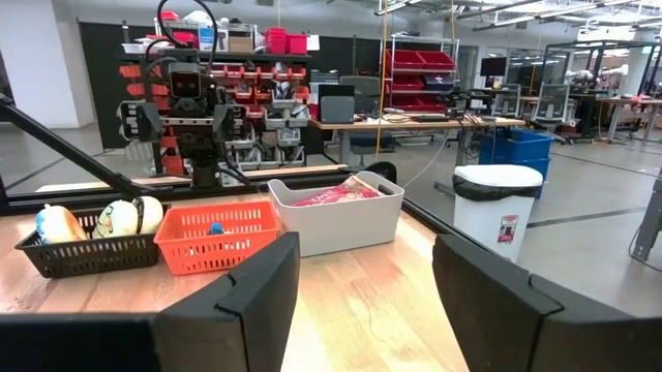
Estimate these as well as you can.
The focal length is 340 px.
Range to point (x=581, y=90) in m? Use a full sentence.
Point (x=581, y=90) sits 5.17 meters from the camera.
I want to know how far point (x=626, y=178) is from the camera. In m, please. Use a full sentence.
The depth of point (x=626, y=178) is 3.71 meters.
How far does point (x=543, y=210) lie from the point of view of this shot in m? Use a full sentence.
From where the picture was taken, point (x=543, y=210) is about 2.84 meters away.
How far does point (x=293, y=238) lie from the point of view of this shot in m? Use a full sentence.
The z-distance from the camera to point (x=293, y=238) is 0.10 meters.
